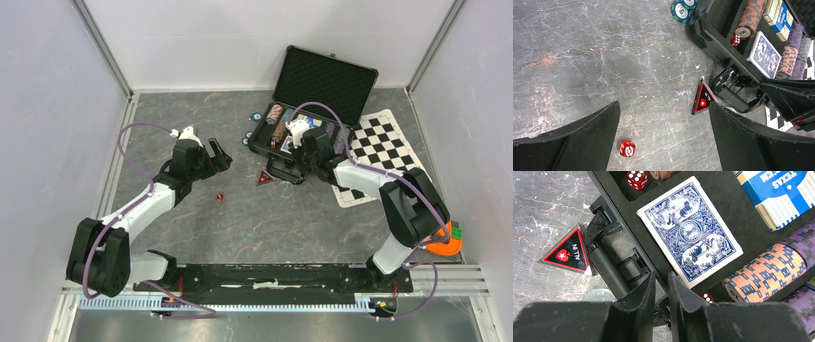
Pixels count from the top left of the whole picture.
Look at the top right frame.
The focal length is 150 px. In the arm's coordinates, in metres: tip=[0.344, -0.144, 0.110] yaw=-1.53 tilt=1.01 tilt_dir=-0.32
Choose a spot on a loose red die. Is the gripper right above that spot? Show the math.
Loose red die: at (627, 148)
Spot straight below the gripper: (633, 100)
Error right in the picture ≈ -0.014 m
Error up in the picture ≈ -0.067 m
Picture right, in the arm's axes = (cos(yaw), sin(yaw)) = (cos(-1.53), sin(-1.53)) = (0.041, -0.999)
Picture up, in the arm's axes = (-sin(yaw), cos(yaw)) = (0.999, 0.041)
Move = error right * picture right + error up * picture up = -0.014 * (0.041, -0.999) + (-0.067) * (0.999, 0.041) = (-0.068, 0.011) m
Target = tip + move = (0.344, -0.144) + (-0.068, 0.011) = (0.276, -0.133) m
Distance to move = sqrt((-0.068)^2 + 0.011^2) = 0.069 m
Lined up (within 0.02 m)? 0.069 >= 0.02, so no
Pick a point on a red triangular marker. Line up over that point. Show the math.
Red triangular marker: at (703, 98)
Spot straight below the gripper: (633, 100)
Error right in the picture ≈ 0.135 m
Error up in the picture ≈ -0.001 m
Picture right, in the arm's axes = (cos(yaw), sin(yaw)) = (cos(-1.53), sin(-1.53)) = (0.041, -0.999)
Picture up, in the arm's axes = (-sin(yaw), cos(yaw)) = (0.999, 0.041)
Move = error right * picture right + error up * picture up = 0.135 * (0.041, -0.999) + (-0.001) * (0.999, 0.041) = (0.005, -0.135) m
Target = tip + move = (0.344, -0.144) + (0.005, -0.135) = (0.349, -0.279) m
Distance to move = sqrt(0.005^2 + (-0.135)^2) = 0.135 m
Lined up already (within 0.02 m)? 0.135 >= 0.02, so no
